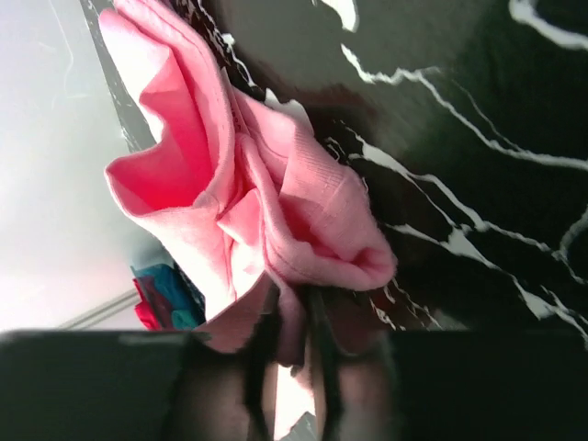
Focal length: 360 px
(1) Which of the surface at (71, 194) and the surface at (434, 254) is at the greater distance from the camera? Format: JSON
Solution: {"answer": "surface at (71, 194)"}
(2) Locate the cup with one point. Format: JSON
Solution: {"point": null}
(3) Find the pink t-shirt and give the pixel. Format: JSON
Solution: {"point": [313, 220]}
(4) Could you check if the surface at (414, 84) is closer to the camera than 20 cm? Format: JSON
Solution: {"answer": true}
